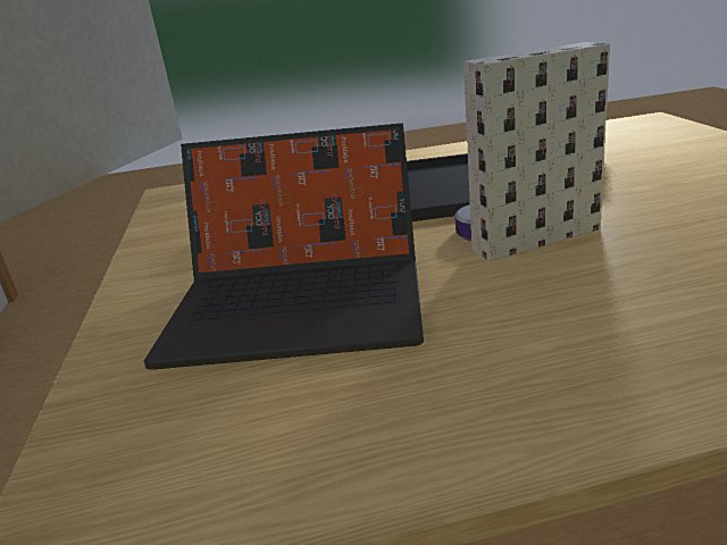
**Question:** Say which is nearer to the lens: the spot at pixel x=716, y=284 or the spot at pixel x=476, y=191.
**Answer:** spot at pixel x=716, y=284

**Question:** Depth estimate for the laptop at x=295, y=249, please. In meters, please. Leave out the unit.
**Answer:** 0.901

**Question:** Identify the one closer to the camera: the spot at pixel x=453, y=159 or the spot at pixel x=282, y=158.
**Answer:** spot at pixel x=282, y=158

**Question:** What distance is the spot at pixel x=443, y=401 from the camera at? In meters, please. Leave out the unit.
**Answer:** 0.607

